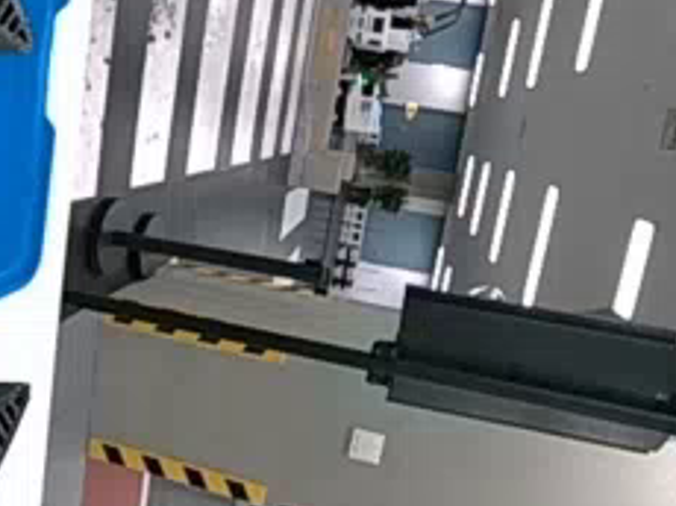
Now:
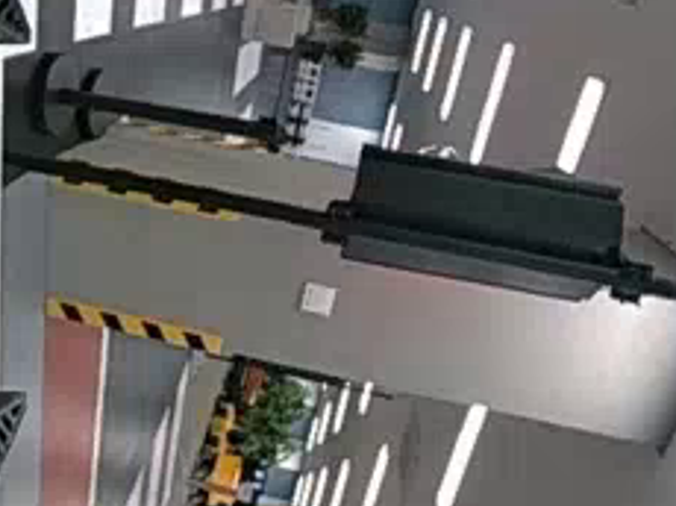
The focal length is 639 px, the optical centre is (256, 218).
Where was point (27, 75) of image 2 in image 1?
[85, 219]
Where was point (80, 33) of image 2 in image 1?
[136, 181]
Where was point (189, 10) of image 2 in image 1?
[239, 159]
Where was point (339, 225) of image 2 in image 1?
[385, 366]
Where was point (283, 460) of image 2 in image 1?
out of view
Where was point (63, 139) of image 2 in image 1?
[115, 279]
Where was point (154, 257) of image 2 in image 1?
[198, 398]
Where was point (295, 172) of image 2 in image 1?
[340, 312]
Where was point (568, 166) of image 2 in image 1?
[624, 308]
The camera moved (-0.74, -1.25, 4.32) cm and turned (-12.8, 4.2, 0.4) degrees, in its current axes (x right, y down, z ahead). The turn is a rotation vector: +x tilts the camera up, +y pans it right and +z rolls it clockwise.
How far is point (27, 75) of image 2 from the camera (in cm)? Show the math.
In image 1: (85, 219)
Lens distortion: small
Corrected for the turn = (85, 219) rotated by (12.8, -4.2, -0.4) degrees = (28, 74)
Disparity in x = 28 − 27 = 1 px, too small to triangulate
Estimated depth ≈ 224.7 cm
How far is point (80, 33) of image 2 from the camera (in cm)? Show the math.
In image 1: (136, 181)
Lens distortion: small
Corrected for the turn = (136, 181) rotated by (12.8, -4.2, -0.4) degrees = (80, 32)
Disparity in y = 32 − 33 = -1 px, too small to triangulate
Estimated depth ≈ 261.7 cm
